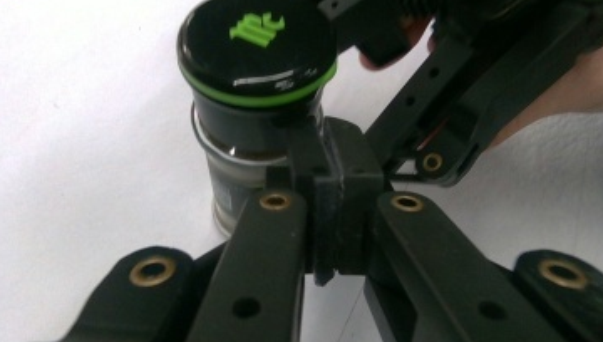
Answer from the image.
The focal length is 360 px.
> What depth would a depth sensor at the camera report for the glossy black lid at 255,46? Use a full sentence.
From the lens, the glossy black lid at 255,46 is about 8.9 centimeters away.
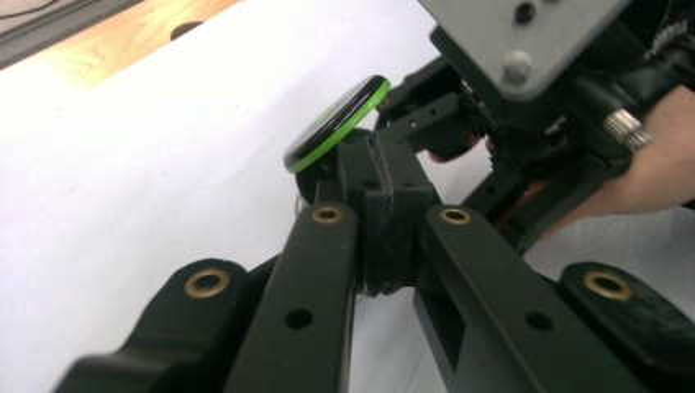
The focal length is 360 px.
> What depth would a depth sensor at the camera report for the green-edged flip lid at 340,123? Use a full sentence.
From the lens, the green-edged flip lid at 340,123 is about 12.3 centimeters away.
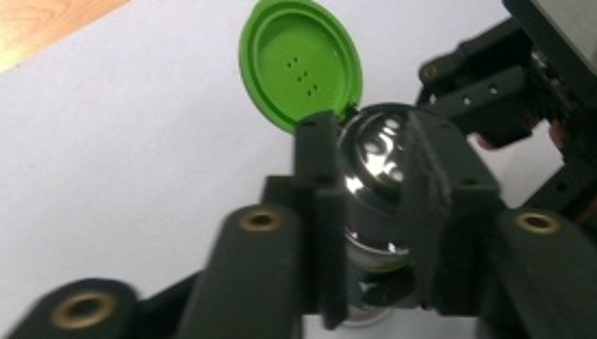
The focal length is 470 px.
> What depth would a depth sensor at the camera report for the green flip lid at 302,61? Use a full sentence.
From the lens, the green flip lid at 302,61 is about 14.8 centimeters away.
